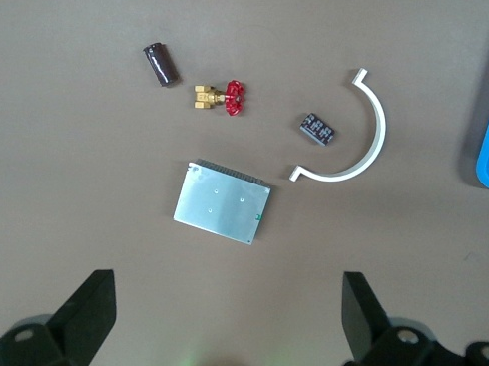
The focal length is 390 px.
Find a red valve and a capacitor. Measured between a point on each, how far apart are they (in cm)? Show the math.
Red valve: at (235, 92), depth ≈ 56.1 cm
Capacitor: at (157, 53), depth ≈ 57.1 cm
Gap in the image plane ≈ 13.0 cm
Depth gap = 57.1 - 56.1 = 1.0 cm
Total distance = √(gap in the image plane² + depth gap²) = √(13.0² + 1.0²) = 13.0 cm
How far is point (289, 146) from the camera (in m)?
0.612
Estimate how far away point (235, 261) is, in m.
0.653
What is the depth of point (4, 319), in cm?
69.9
